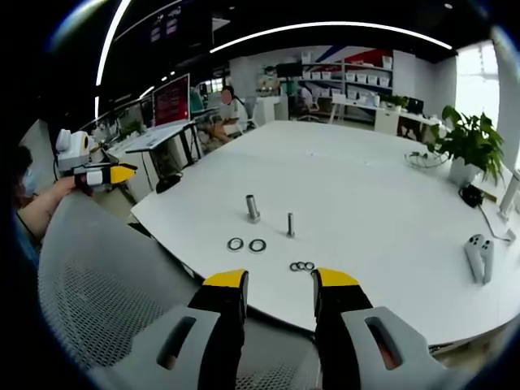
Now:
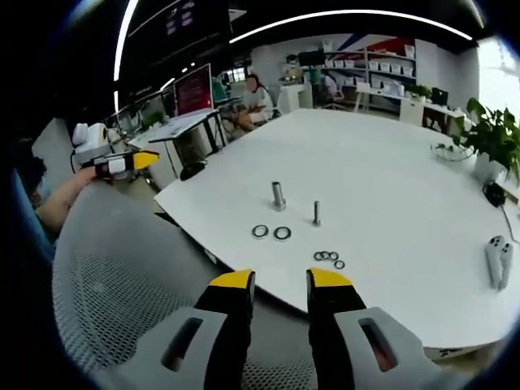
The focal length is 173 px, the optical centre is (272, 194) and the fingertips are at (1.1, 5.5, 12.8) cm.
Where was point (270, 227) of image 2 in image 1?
[245, 239]
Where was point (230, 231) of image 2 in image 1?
[206, 244]
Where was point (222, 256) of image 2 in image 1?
[199, 269]
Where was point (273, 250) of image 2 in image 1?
[249, 263]
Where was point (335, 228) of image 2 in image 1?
[310, 238]
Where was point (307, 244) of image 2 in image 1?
[282, 256]
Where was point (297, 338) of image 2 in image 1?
[281, 348]
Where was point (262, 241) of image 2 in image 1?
[238, 254]
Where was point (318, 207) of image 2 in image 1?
[291, 219]
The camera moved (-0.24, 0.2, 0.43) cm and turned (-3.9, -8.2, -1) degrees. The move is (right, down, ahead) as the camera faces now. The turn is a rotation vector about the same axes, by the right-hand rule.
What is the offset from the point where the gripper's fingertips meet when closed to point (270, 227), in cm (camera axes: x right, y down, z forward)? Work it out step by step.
Same point in image 1: (245, 239)
Lens distortion: small
Corrected for the turn = (245, 239) rotated by (3.9, 8.2, 1) degrees = (270, 226)
Shift in y = 226 - 227 = -1 px, too small to triangulate
Estimated depth ≈ 36.5 cm
Right of the camera = (x - centre x) * depth / focal length = (270 - 272) * 36.5 / 173 = -0.4 cm
Down from the camera = (y - centre y) * depth / focal length = (227 - 194) * 36.5 / 173 = 7.0 cm
From the fingertips = (right, down, depth) - fingertips = (-0.4, 7.0, 36.5) - (1.1, 5.5, 12.8) = (-1.5, 1.5, 23.7) cm
Would the fingertips close on that exact spot? no
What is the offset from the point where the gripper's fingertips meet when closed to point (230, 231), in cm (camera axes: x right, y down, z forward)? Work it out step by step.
Same point in image 1: (206, 244)
Lens distortion: small
Corrected for the turn = (206, 244) rotated by (3.9, 8.2, 1) degrees = (233, 229)
Shift in x = 233 - 230 = 3 px, too small to triangulate
Estimated depth ≈ 37.3 cm
Right of the camera ≈ -9.5 cm
Down from the camera ≈ 8.1 cm
From the fingertips = (right, down, depth) - fingertips = (-9.5, 8.1, 37.3) - (1.1, 5.5, 12.8) = (-10.6, 2.6, 24.5) cm
Would the fingertips close on that exact spot? no
